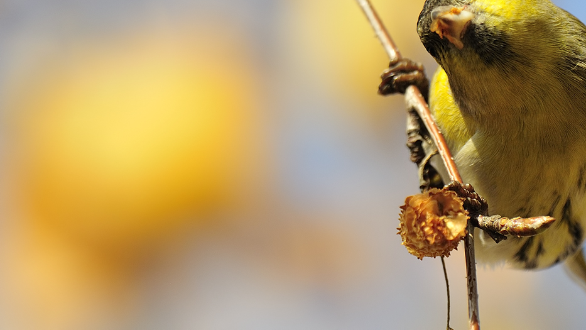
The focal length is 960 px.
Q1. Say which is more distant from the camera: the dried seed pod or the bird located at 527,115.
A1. bird

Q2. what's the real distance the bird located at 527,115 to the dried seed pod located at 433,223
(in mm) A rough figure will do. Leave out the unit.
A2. 51

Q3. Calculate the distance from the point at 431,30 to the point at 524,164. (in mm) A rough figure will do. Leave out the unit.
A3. 40

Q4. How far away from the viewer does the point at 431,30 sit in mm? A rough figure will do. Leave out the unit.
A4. 196

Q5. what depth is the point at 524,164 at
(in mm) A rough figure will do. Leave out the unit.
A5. 215

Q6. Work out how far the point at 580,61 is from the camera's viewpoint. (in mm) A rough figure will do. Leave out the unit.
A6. 219

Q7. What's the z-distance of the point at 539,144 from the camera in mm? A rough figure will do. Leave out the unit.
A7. 213

